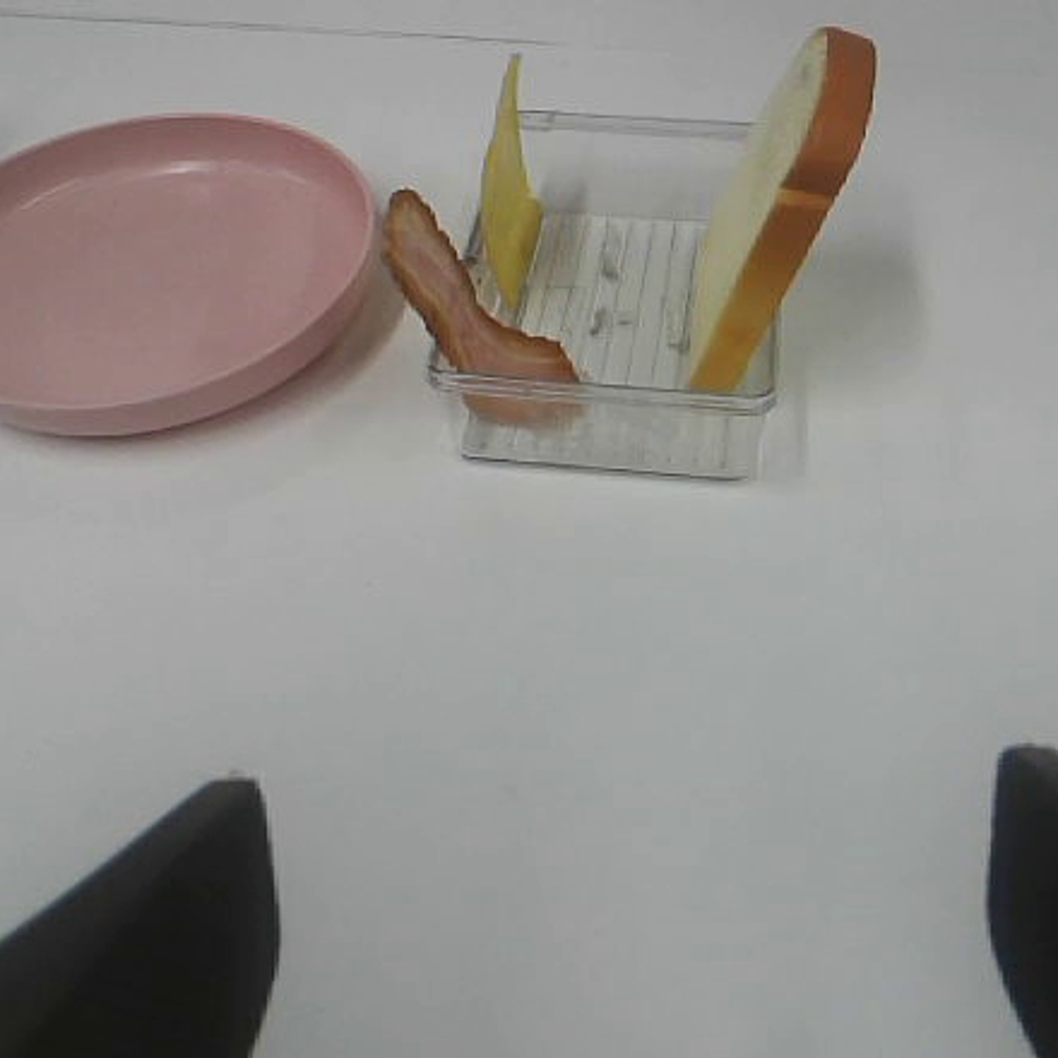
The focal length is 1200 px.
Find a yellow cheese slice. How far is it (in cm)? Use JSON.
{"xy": [508, 210], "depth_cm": 53.2}
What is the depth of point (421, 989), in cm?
34.5
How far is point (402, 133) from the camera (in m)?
0.631
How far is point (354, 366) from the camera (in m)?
0.517
